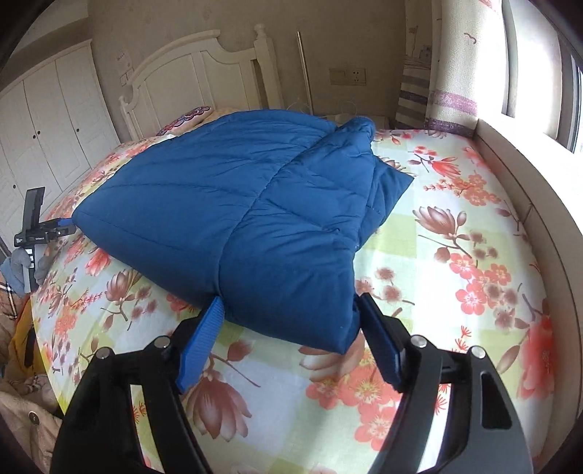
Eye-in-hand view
So how far is the white headboard at (204,73) from the spot at (281,292)? Answer: Around 144.9 centimetres
Given 61 centimetres, is the spot at (137,80) nearer the camera than that? Answer: No
depth check: the white headboard at (204,73) vs the spot at (115,344), which is farther Answer: The white headboard at (204,73)
Would the spot at (421,123) be farther from the viewpoint than the spot at (228,73)? Answer: No
From the camera, how far is the patterned pillow at (186,119)? Answer: Around 96.5 centimetres
Which of these two is further from the camera: the spot at (104,274), the spot at (281,292)? Answer: The spot at (104,274)
Where along the depth axis is the spot at (317,322), counting from the camera? Answer: Around 10.1 centimetres
